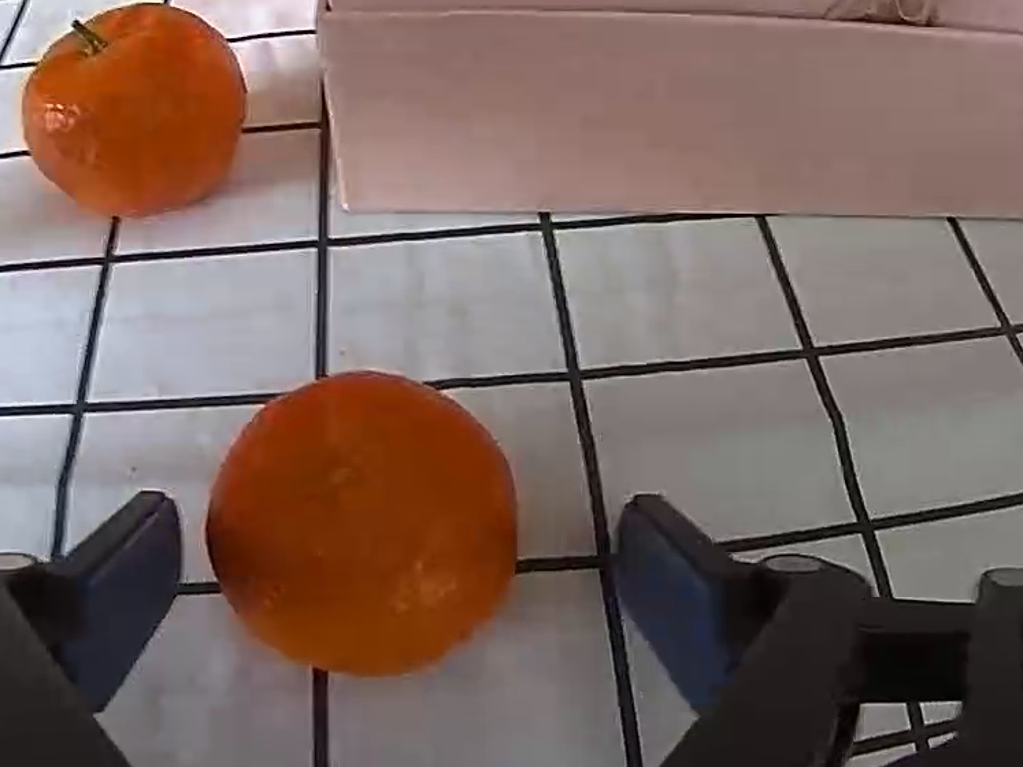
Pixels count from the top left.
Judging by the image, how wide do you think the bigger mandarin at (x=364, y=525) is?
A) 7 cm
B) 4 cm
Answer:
B
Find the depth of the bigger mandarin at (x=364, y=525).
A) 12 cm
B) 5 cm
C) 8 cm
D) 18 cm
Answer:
A
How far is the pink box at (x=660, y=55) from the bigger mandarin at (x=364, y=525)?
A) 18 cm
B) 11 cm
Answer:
B
